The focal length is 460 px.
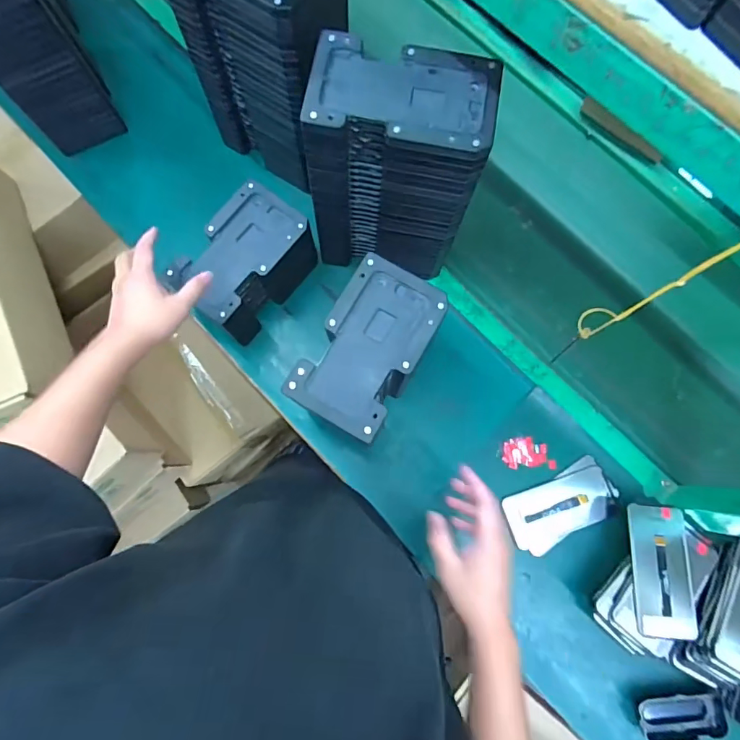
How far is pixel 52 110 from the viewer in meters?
0.70

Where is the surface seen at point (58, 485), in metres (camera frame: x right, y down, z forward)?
(-0.239, 0.089, 0.348)

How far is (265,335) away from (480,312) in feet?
1.12

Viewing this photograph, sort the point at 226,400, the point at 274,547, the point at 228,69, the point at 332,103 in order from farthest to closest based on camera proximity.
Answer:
1. the point at 226,400
2. the point at 228,69
3. the point at 332,103
4. the point at 274,547

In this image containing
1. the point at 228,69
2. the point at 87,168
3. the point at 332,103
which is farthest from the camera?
the point at 87,168

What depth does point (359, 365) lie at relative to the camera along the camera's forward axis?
1.655ft

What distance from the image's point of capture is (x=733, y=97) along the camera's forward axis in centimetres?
27.5

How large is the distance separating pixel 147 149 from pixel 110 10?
0.29 meters

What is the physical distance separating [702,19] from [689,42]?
14mm

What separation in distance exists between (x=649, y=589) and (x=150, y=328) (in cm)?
67.6

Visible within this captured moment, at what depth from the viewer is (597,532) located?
66.3cm

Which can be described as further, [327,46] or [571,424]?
[571,424]

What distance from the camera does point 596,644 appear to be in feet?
2.06

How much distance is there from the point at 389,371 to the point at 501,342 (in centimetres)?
28.4

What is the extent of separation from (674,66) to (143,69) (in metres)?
0.95

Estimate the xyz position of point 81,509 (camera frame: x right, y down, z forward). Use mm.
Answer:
(-226, 109, 356)

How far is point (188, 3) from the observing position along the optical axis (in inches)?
21.48

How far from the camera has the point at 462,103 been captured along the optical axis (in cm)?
46.0

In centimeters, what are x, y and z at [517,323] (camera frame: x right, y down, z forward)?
(23.5, -7.5, 72.8)

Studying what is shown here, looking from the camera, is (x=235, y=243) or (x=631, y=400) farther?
(x=631, y=400)

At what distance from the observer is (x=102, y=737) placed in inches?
6.14

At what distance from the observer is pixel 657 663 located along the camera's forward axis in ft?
2.01

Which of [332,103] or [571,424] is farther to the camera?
[571,424]
